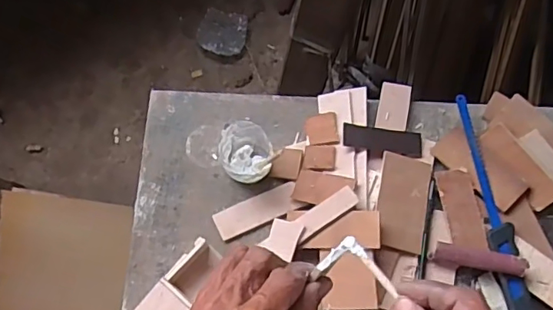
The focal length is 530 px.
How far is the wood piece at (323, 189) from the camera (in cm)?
63.8
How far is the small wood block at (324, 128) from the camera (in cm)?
67.4
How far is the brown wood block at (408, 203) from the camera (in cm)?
63.4
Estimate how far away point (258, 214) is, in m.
0.647
